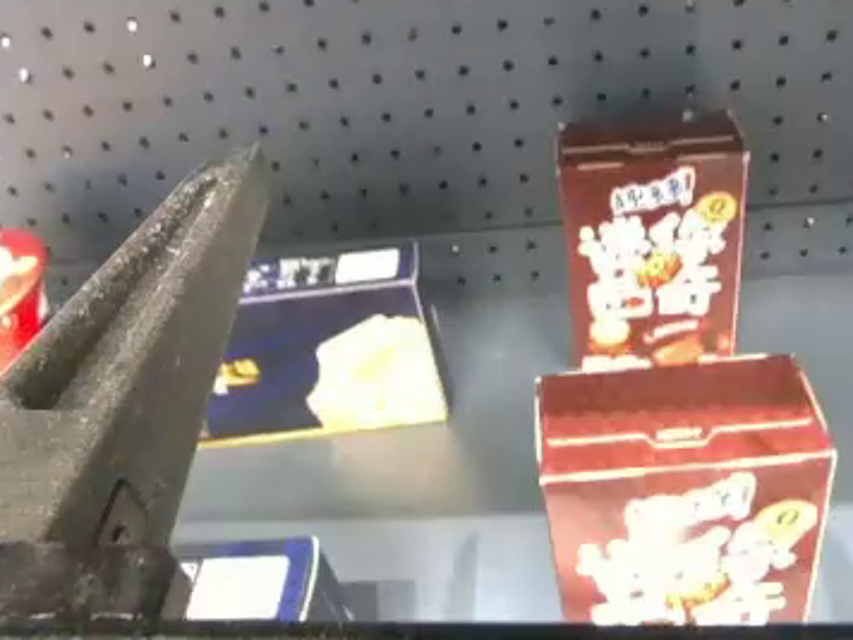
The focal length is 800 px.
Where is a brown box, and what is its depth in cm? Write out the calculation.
Location: (684, 485)
Edge pixels: (546, 507), (833, 483)
Size in the image = sqrt((833 - 546)^2 + (507 - 483)^2) = 288 px
Physical size ≈ 8.7 cm
Distance from the camera = focal length * physical size / size in the image = 800 * 8.7 / 288 = 24.2 cm
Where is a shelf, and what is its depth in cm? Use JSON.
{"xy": [482, 444], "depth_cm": 43.4}
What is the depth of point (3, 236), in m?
0.451
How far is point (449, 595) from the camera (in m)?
0.367
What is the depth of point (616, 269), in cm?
41.3
